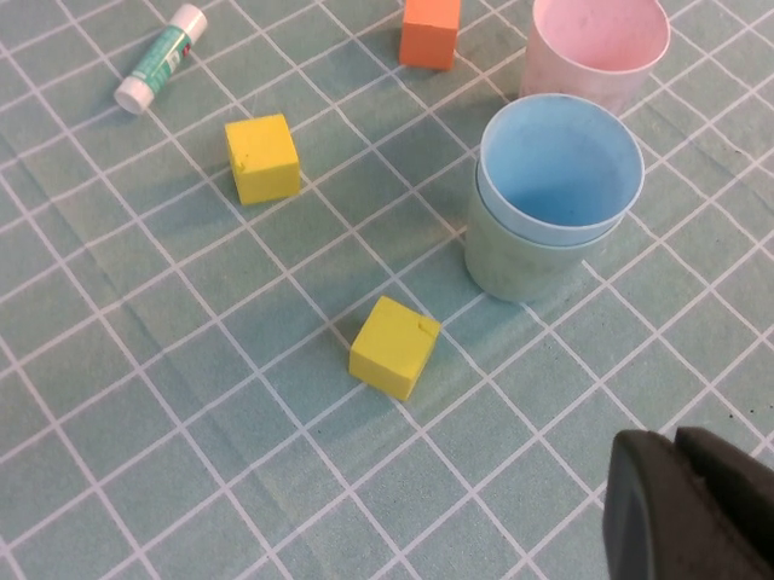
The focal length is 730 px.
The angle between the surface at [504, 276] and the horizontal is 83°.
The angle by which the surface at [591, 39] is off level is 70°.
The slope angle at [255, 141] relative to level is 2°.
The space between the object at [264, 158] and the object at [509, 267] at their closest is 101 mm.
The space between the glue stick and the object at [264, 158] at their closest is 67 mm.
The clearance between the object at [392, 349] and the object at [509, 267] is 42 mm.
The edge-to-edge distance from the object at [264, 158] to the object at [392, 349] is 96 mm.
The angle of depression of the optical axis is 63°.
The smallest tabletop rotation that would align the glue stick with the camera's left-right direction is 66°.
